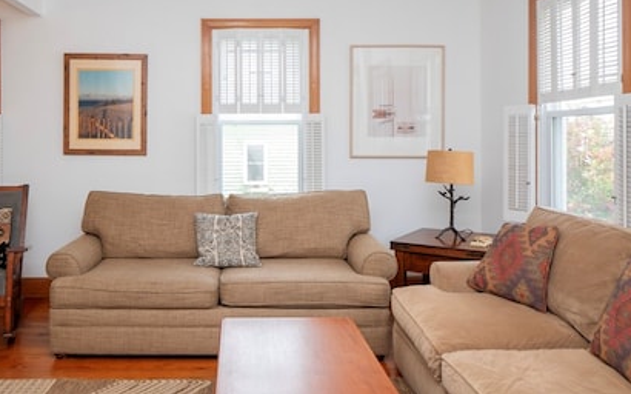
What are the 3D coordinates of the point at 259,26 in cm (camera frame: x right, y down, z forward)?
(-46, -137, 455)

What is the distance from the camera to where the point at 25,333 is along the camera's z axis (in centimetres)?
369

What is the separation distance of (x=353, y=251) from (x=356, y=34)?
1855 millimetres

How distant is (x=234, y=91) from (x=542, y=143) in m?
2.31

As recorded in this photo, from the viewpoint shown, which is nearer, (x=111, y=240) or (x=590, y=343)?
(x=590, y=343)

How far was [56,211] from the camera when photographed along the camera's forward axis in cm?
448

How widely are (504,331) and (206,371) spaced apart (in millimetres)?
1633

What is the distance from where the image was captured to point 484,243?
3.82 metres

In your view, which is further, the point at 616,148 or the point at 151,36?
the point at 151,36

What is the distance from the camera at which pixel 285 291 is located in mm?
3377

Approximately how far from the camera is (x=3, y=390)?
280cm

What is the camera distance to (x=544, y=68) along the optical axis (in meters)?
3.86

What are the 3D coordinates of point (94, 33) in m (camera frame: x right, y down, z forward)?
(-1.80, -1.34, 4.46)

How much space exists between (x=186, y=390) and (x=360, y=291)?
1160 mm

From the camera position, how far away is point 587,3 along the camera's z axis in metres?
3.46

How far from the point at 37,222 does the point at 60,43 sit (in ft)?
4.85

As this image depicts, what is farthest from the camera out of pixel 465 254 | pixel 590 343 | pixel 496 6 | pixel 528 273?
pixel 496 6

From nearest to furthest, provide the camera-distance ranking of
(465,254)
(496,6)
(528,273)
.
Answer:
(528,273)
(465,254)
(496,6)

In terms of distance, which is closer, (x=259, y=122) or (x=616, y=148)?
(x=616, y=148)

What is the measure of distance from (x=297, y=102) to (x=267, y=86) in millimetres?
280

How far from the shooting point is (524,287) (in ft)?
9.36

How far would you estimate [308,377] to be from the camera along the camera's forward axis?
2.07 m

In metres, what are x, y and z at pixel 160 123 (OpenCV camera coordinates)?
(-1.27, -0.60, 4.53)
